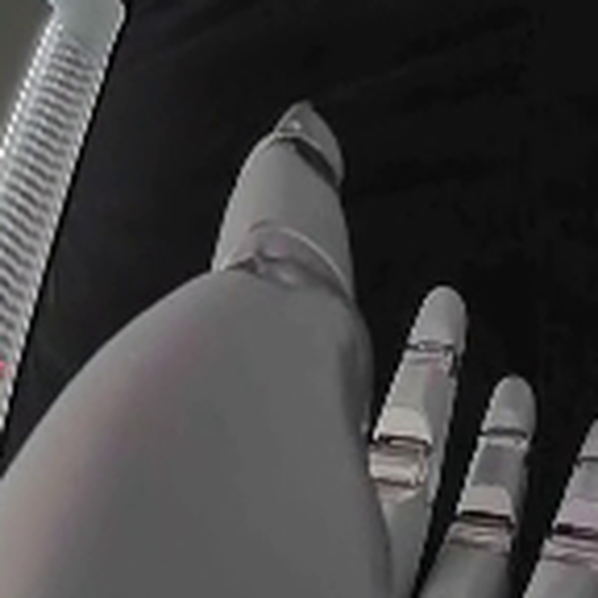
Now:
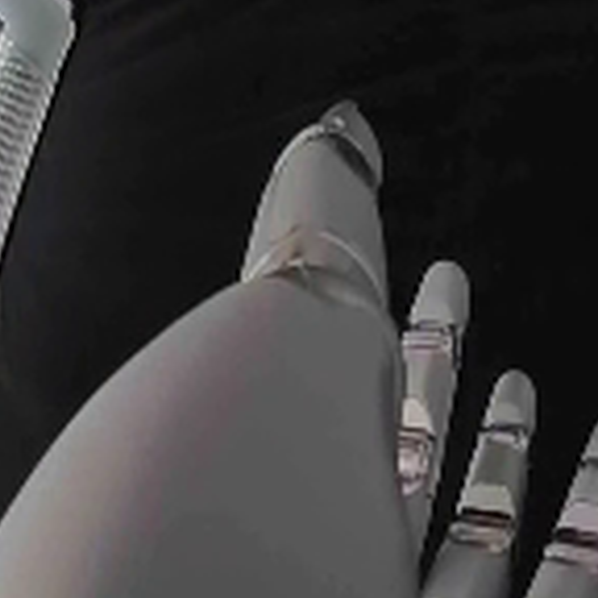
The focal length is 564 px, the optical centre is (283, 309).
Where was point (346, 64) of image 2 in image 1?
[407, 36]
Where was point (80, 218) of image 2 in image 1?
[135, 200]
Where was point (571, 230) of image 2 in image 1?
out of view
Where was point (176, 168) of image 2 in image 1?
[233, 147]
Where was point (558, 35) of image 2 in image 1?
out of view
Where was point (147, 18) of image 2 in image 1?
out of view
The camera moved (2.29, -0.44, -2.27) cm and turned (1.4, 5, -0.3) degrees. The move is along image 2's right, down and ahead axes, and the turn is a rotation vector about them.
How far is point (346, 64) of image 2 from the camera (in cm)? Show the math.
Match in image 1: (407, 36)
Lens distortion: too large to triangulate
Estimated depth ≈ 98.1 cm
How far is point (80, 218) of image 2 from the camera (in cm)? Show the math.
Match in image 1: (135, 200)
Lens distortion: too large to triangulate
Estimated depth ≈ 133.8 cm
